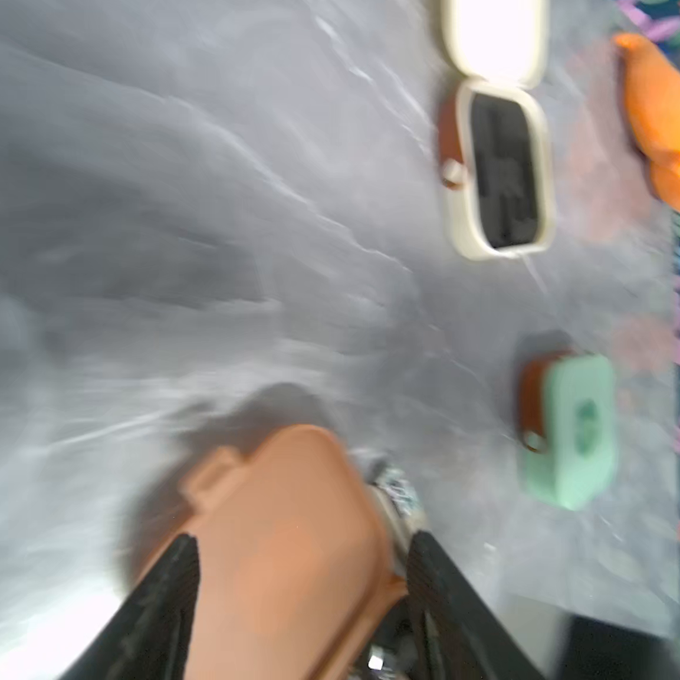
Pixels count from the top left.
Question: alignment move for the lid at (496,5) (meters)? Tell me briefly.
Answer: 0.127 m right and 0.151 m up to line up with the lid at (496,5).

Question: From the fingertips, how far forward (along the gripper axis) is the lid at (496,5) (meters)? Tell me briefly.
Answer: Looks like 0.269 m.

